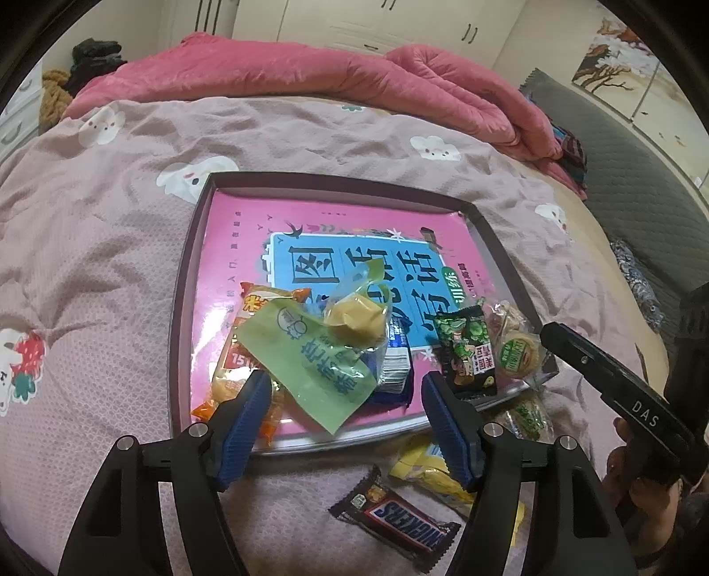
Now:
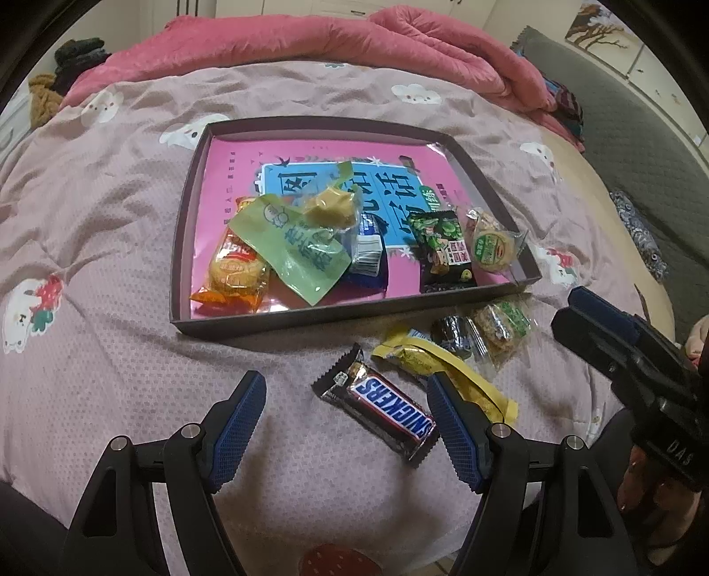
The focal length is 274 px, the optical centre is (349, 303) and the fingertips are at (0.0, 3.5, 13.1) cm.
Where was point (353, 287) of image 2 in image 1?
[374, 406]
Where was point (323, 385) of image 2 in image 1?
[340, 508]
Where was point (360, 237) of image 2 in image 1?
[387, 352]
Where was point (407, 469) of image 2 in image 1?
[416, 572]
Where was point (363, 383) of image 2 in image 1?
[382, 507]
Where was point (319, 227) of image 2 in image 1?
[344, 345]
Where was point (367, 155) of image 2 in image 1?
[387, 226]
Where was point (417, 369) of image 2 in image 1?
[435, 488]
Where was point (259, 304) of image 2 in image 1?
[272, 432]
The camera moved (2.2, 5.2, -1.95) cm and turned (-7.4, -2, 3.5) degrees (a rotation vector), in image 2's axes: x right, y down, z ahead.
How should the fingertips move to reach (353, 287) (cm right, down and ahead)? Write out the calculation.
In image 1: (374, 406)
Lens distortion: small
Corrected for the turn = (374, 406) rotated by (7.4, 2, -3.5) degrees = (388, 366)
Disparity in y = 366 − 287 = 79 px
Pixels from centre = 366 − 303 = 63 px
Depth = (focal length × move down − pixels from centre × move ahead) / disparity = (274 × 5.2 − 63 × (-1.95)) / 79 = (1424.8 − (-122.85)) / 79 = 1547.65 / 79 = 19.6 cm
Right of the camera = (x − centre x) × depth / focal length = (353 − 349) × 19.6 / 274 = 0.3 cm
Down from the camera = (y − centre y) × depth / focal length = (287 − 303) × 19.6 / 274 = -1.1 cm
Offset = (right, down, depth) − fingertips = (0.3, -1.1, 19.6) − (0.0, 3.5, 13.1) = (0.3, -4.6, 6.5) cm
Between the fingers? no
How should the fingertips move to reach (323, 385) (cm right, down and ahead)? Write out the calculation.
In image 1: (340, 508)
Lens distortion: too large to triangulate
Depth by eye ≈ 16.0 cm
Right of the camera ≈ -1.5 cm
Down from the camera ≈ 5.0 cm
Offset = (right, down, depth) − fingertips = (-1.5, 5.0, 16.0) − (0.0, 3.5, 13.1) = (-1.5, 1.5, 2.9) cm
Between the fingers? no
